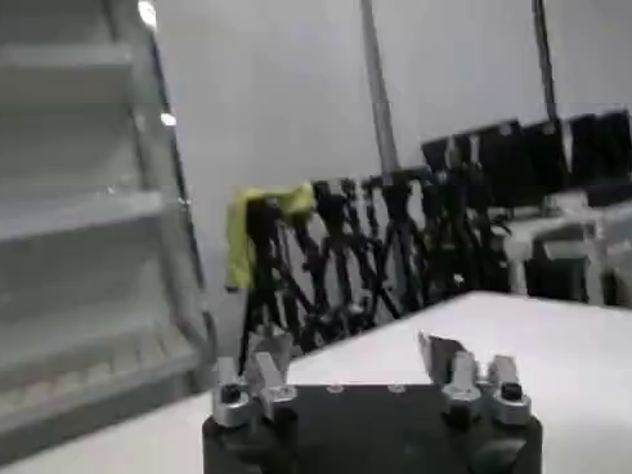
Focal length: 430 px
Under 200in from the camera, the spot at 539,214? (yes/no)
yes
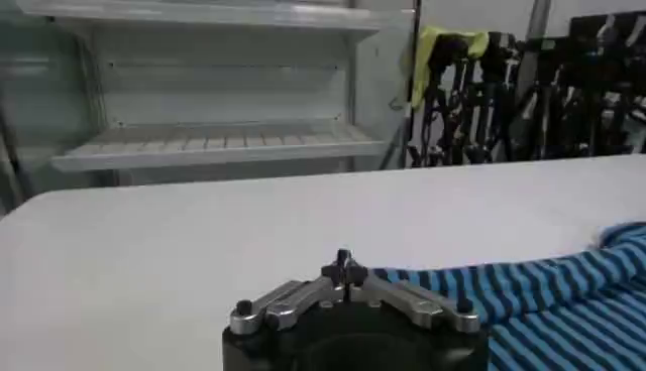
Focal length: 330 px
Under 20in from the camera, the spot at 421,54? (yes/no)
no
